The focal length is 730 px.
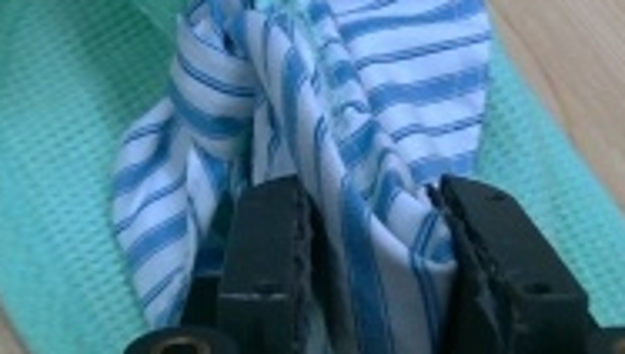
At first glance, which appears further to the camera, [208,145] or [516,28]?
[516,28]

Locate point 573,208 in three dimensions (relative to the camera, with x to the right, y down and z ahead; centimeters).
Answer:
(5.9, 0.7, 16.6)

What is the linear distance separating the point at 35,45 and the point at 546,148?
0.119m

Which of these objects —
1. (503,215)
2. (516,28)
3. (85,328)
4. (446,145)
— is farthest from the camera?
(516,28)

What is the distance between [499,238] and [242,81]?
0.147ft

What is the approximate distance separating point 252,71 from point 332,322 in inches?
1.45

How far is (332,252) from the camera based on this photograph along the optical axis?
0.297ft

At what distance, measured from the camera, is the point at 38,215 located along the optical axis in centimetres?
14.7

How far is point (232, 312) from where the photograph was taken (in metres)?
0.070

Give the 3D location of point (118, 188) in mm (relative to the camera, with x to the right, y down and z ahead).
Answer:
(-39, 2, 148)

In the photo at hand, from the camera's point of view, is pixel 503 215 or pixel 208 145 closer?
pixel 503 215

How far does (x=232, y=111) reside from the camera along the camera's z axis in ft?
0.361

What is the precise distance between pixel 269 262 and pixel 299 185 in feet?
0.061

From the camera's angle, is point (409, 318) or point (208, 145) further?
point (208, 145)

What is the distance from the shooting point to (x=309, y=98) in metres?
0.091

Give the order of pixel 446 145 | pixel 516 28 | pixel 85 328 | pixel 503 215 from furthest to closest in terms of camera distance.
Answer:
pixel 516 28
pixel 85 328
pixel 446 145
pixel 503 215

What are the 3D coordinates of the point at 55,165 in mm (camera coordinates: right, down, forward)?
(-54, -2, 152)

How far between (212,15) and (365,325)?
4.9 centimetres

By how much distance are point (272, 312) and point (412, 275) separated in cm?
2.4

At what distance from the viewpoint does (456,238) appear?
8.6cm

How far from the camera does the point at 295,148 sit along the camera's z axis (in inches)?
3.65

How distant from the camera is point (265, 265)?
7.5 cm

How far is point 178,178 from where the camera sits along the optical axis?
13.0 cm
